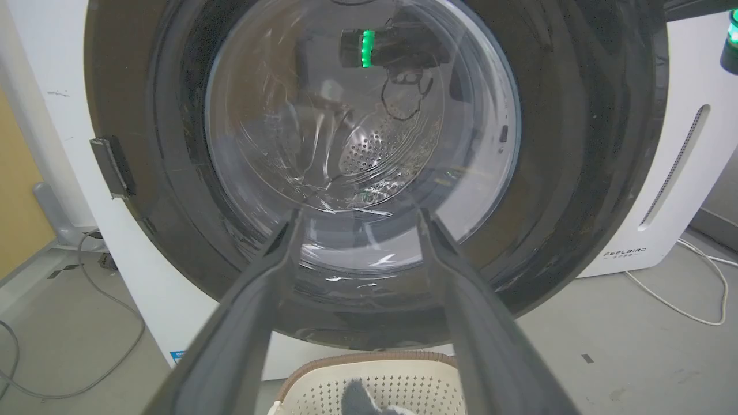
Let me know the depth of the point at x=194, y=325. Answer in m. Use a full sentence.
The point at x=194, y=325 sits 0.417 meters from the camera.
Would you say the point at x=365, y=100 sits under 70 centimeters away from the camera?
Yes.
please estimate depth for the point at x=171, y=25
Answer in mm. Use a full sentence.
From the viewpoint of this photo, the point at x=171, y=25 is 225 millimeters away.
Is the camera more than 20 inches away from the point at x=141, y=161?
No.
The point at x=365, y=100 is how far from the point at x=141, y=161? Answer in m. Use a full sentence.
The distance from the point at x=141, y=161 to the point at x=365, y=100 is 0.244 meters.
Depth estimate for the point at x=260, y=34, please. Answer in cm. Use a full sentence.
From where the picture was taken, the point at x=260, y=34 is about 27.4 centimeters away.
